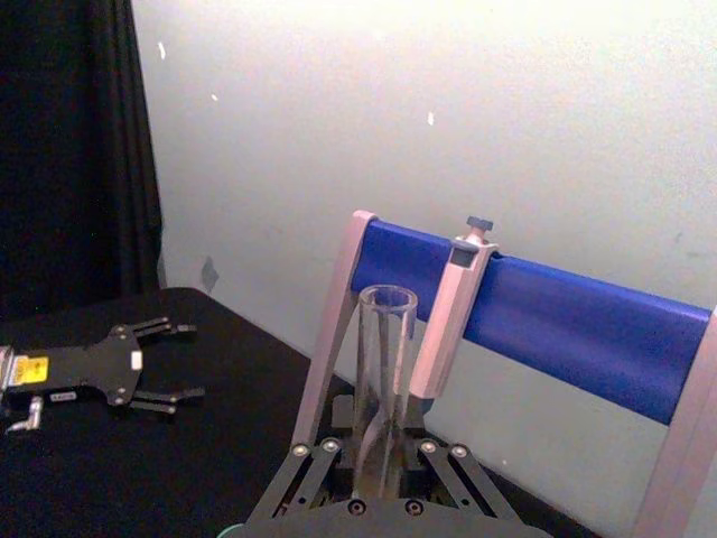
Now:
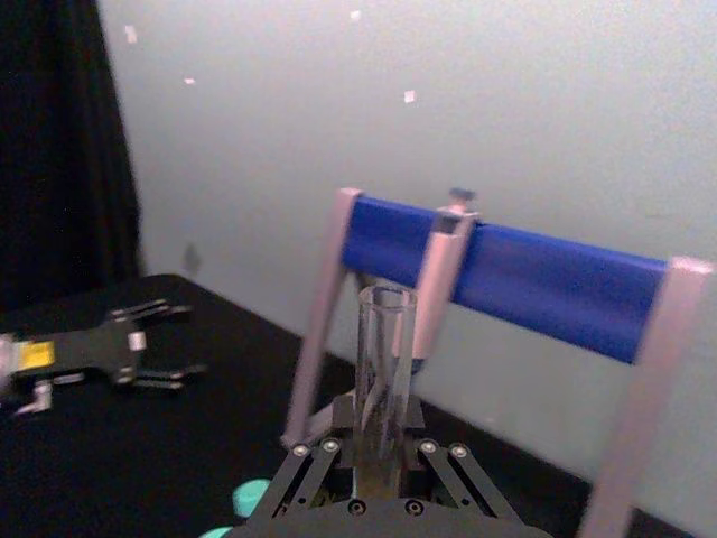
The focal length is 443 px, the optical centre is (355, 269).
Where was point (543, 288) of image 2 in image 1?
[566, 330]
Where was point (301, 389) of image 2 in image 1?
[304, 419]
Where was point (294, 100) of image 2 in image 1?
[314, 119]
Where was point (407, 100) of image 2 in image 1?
[427, 123]
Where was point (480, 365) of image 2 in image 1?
[495, 404]
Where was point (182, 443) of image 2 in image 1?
[178, 467]
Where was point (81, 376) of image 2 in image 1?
[73, 394]
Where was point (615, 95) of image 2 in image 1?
[652, 123]
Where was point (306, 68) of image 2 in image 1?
[327, 88]
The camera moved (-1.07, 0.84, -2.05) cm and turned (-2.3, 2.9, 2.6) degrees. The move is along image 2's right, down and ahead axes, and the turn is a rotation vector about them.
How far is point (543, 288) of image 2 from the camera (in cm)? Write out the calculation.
Same point in image 1: (566, 330)
Lens distortion: small
Corrected for the turn = (566, 330) rotated by (2.3, -2.9, -2.6) degrees = (540, 302)
Shift in y = 302 − 288 = 14 px
Pixels from centre = 302 − 269 = 33 px
Depth = (focal length × move down − pixels from centre × move ahead) ÷ shift = (443 × 0.84 − 33 × (-2.05)) ÷ 14 = (372.12 − (-67.65)) ÷ 14 = 439.77 ÷ 14 = 31.4 cm
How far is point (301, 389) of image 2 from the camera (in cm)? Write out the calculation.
Same point in image 1: (304, 419)
Lens distortion: small
Corrected for the turn = (304, 419) rotated by (2.3, -2.9, -2.6) degrees = (288, 403)
Shift in y = 403 − 389 = 14 px
Pixels from centre = 403 − 269 = 134 px
Depth = (focal length × move down − pixels from centre × move ahead) ÷ shift = (443 × 0.84 − 134 × (-2.05)) ÷ 14 = (372.12 − (-274.7)) ÷ 14 = 646.82 ÷ 14 = 46.2 cm
